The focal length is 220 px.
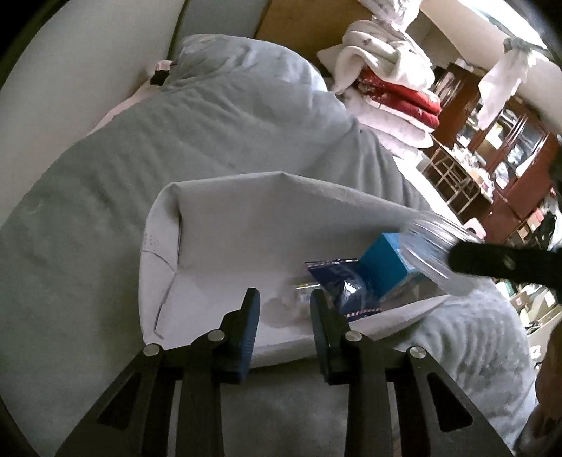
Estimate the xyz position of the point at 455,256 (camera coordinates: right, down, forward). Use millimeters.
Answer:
(96, 10, 94)

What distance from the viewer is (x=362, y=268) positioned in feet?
0.832

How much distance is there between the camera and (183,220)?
0.525 feet

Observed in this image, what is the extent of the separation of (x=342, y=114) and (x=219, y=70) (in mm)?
343

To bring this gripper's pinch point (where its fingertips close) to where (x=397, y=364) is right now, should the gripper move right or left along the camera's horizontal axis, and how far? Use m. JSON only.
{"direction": "right", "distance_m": 0.042}

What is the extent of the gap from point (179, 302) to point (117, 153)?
17.1 centimetres

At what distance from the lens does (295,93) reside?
1.186ft

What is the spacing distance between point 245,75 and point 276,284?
36.9cm

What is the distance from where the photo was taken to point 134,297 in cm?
12.6

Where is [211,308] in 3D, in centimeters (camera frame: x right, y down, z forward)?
(-6.6, 6.2, 17.8)

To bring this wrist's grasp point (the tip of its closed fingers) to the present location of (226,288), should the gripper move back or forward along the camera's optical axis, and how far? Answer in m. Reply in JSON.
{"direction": "forward", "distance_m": 0.066}

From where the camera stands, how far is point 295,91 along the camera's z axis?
364 millimetres

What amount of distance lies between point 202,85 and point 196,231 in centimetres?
26.5

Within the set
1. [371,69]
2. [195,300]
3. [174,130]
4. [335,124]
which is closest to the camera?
[195,300]

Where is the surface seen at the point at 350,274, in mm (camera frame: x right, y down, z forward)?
(73, 39, 234)

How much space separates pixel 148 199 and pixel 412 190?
49.8cm

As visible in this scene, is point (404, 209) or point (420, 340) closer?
point (420, 340)

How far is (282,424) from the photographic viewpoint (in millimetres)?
80

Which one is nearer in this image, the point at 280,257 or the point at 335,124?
the point at 280,257

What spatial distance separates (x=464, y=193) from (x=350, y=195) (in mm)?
2818

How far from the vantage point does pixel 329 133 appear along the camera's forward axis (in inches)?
15.68

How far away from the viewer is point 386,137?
897 mm

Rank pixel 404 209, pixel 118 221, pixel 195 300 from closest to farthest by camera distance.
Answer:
pixel 118 221, pixel 195 300, pixel 404 209

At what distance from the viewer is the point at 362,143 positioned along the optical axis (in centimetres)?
40.9

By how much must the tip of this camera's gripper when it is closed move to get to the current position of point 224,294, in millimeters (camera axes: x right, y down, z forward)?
(-56, 16, 62)

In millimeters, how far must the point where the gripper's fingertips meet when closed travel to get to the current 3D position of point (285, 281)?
97

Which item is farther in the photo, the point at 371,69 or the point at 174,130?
the point at 371,69
